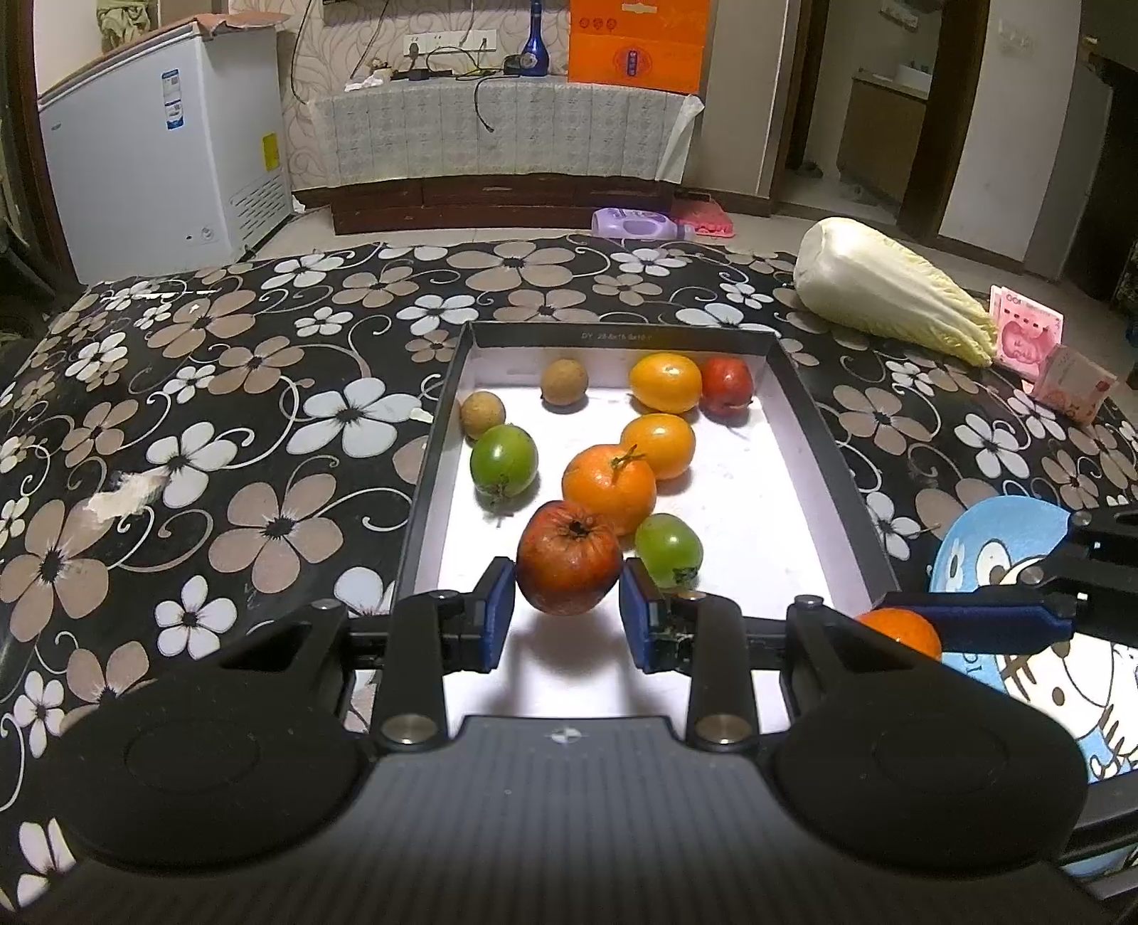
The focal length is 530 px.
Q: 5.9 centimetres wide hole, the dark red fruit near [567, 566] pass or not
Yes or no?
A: yes
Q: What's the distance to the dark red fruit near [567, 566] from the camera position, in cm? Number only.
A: 14.8
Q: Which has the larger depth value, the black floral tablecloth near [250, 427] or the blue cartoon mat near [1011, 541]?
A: black floral tablecloth
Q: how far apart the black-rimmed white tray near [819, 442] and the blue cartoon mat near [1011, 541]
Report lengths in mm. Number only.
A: 134
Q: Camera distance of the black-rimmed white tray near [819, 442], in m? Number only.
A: 0.231
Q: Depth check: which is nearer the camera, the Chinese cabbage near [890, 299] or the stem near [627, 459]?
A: stem
